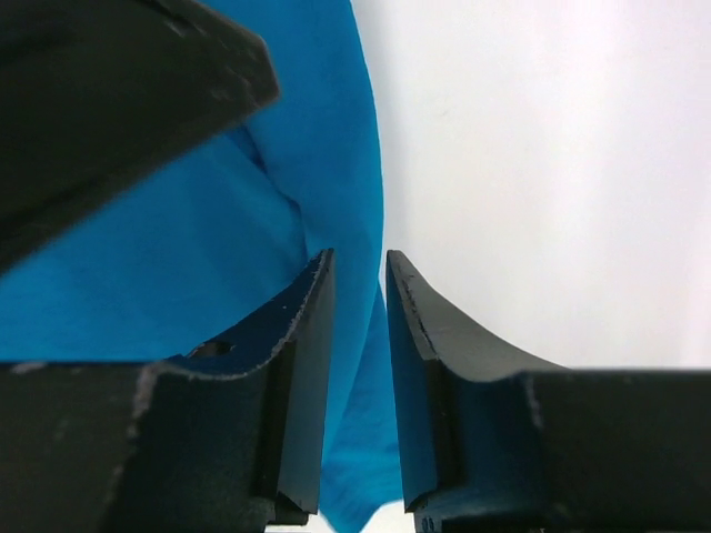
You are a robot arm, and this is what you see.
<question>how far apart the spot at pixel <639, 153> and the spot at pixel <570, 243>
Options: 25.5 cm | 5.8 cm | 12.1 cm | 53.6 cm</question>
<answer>5.8 cm</answer>
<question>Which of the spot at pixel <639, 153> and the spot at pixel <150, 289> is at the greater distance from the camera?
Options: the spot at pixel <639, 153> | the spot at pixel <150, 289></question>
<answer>the spot at pixel <639, 153></answer>
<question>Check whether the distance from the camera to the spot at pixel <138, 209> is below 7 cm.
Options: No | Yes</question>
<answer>No</answer>
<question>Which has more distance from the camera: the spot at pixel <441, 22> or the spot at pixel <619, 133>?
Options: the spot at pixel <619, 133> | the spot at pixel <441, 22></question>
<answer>the spot at pixel <619, 133></answer>
